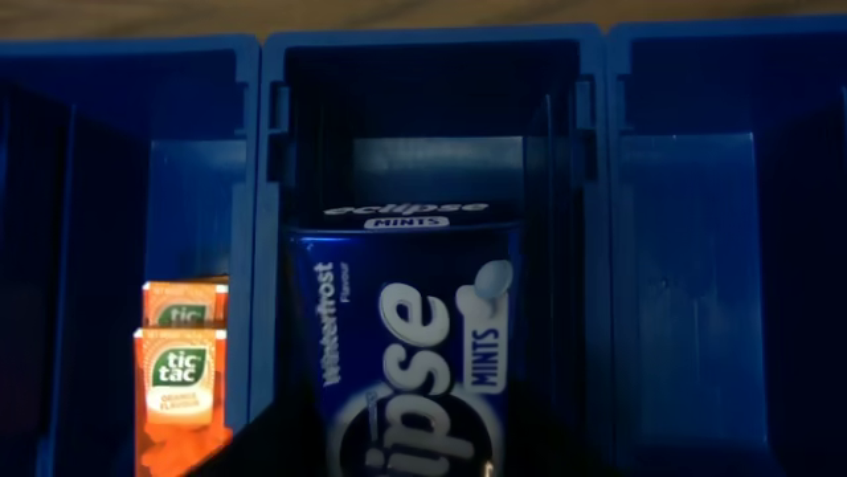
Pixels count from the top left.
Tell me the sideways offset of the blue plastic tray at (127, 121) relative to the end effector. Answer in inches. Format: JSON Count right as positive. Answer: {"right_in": -4.9}
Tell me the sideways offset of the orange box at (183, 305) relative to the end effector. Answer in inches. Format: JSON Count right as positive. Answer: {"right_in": -3.7}
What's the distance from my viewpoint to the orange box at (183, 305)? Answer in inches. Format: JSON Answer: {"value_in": 6.6}
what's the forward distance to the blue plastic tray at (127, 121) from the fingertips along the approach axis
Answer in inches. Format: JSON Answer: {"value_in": 4.2}
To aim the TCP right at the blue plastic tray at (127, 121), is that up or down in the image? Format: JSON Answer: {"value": "up"}
